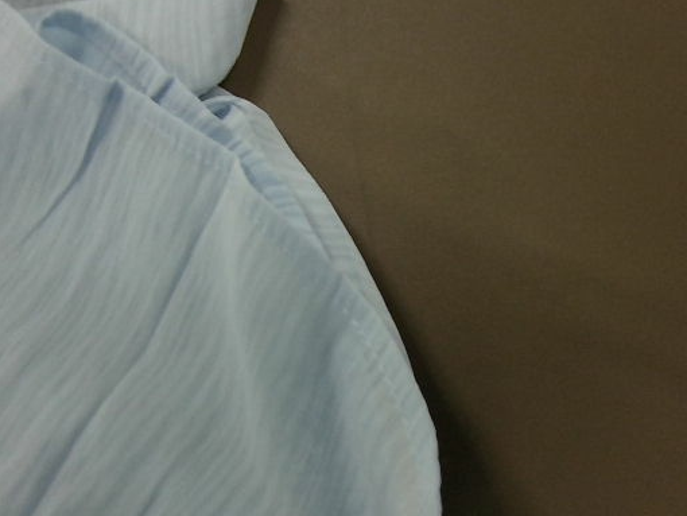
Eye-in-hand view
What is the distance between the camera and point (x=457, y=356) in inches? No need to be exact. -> 7 inches
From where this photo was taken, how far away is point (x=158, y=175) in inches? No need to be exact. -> 8 inches
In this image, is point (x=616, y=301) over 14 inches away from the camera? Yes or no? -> No
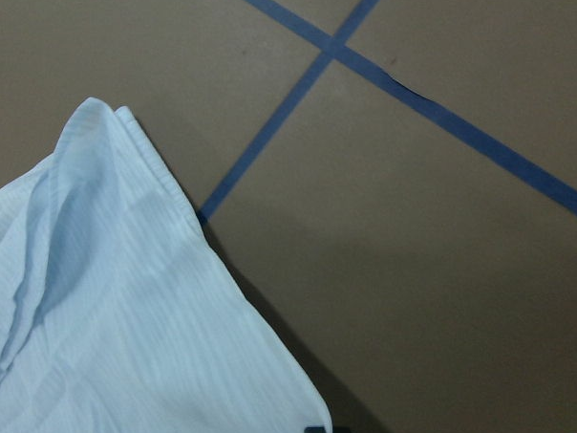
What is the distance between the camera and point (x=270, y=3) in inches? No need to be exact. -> 12 inches
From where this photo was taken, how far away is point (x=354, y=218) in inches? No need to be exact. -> 10 inches
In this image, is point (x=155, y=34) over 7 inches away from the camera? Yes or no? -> Yes
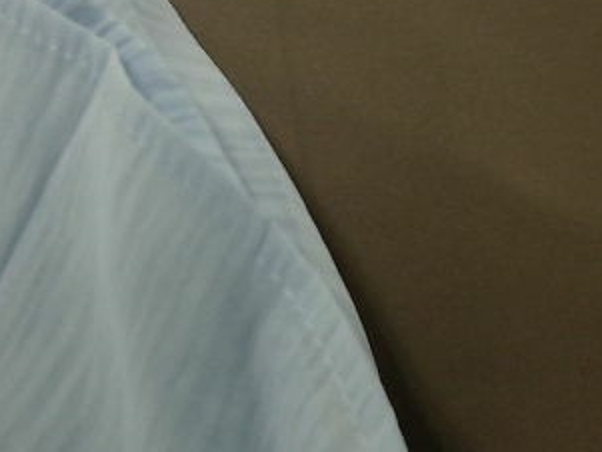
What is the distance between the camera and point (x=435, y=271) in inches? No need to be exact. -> 7 inches
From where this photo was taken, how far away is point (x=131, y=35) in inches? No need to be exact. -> 7 inches
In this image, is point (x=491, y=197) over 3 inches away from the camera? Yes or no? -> Yes
